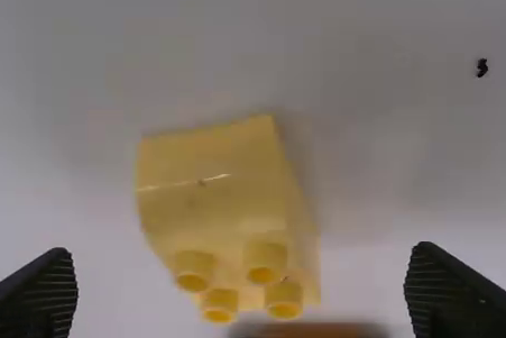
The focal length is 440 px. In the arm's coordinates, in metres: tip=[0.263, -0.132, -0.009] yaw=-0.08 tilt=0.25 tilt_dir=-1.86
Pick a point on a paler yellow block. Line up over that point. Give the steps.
Paler yellow block: pixel (219, 208)
Spot straight below the gripper: (243, 270)
Error right in the image ≈ -0.004 m
Error up in the image ≈ 0.016 m
Image right, in the arm's axes = (cos(yaw), sin(yaw)) = (cos(-0.08), sin(-0.08)) = (0.997, -0.080)
Image up, in the arm's axes = (-sin(yaw), cos(yaw)) = (0.080, 0.997)
Move = error right * image right + error up * image up = -0.004 * (0.997, -0.080) + 0.016 * (0.080, 0.997) = (-0.003, 0.016) m
New position = tip + move = (0.263, -0.132) + (-0.003, 0.016) = (0.260, -0.116) m
Distance to move = sqrt((-0.003)^2 + 0.016^2) = 0.016 m
Already lined up (within 0.02 m)? 0.016 < 0.02, so yes
